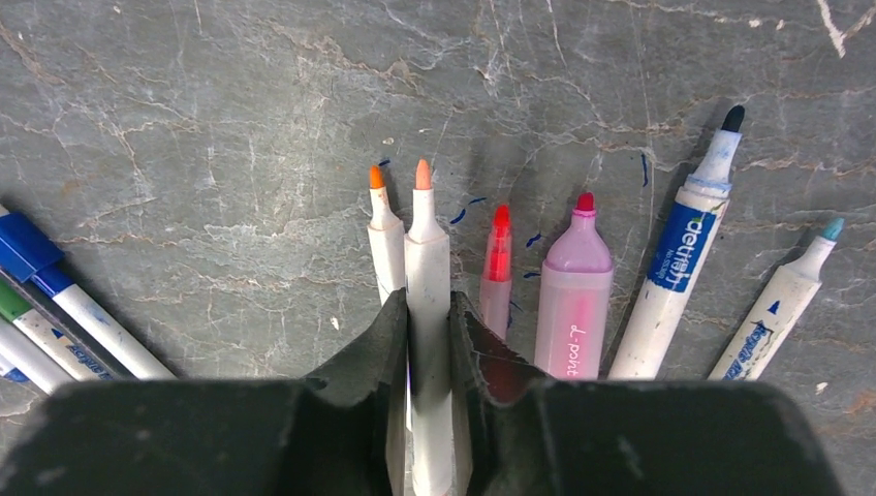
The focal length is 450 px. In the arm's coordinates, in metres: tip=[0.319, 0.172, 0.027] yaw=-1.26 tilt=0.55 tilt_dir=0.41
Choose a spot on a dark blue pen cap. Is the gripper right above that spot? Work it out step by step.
Dark blue pen cap: pixel (28, 250)
Spot straight below the gripper: (431, 299)
Offset right in the picture ≈ -0.152 m
Offset up in the picture ≈ 0.010 m
Picture right, in the arm's axes = (cos(yaw), sin(yaw)) = (cos(-1.26), sin(-1.26)) = (0.306, -0.952)
Picture up, in the arm's axes = (-sin(yaw), cos(yaw)) = (0.952, 0.306)
Move = offset right × picture right + offset up × picture up = -0.152 × (0.306, -0.952) + 0.010 × (0.952, 0.306) = (-0.037, 0.148) m
Goal = tip + move = (0.319, 0.172) + (-0.037, 0.148) = (0.282, 0.320) m
Distance to move = √((-0.037)² + 0.148²) = 0.153 m
Lined up (within 0.02 m)? 0.153 ≥ 0.02, so no
